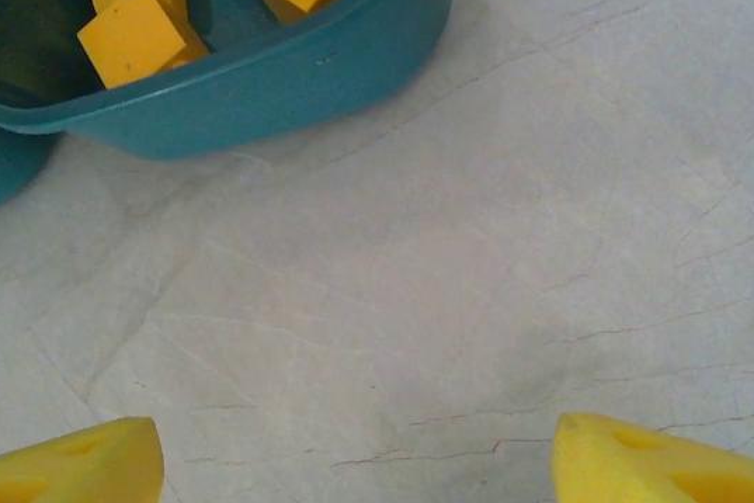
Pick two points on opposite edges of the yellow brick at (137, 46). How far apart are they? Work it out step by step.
Actual size: about 3.2 cm
Edge pixels: (101, 78), (172, 17)
Size in the image = sqrt((172 - 101)^2 + (78 - 17)^2) = 94 px
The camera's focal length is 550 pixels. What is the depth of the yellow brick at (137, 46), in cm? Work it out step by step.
Depth = focal length * actual size / size in the image = 550 * 3.2 / 94 = 18.7 cm
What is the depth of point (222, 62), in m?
0.132
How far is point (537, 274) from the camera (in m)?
0.161
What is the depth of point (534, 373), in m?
0.156
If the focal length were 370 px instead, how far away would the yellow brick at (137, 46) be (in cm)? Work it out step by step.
Depth = focal length * actual size / size in the image = 370 * 3.2 / 94 = 12.6 cm
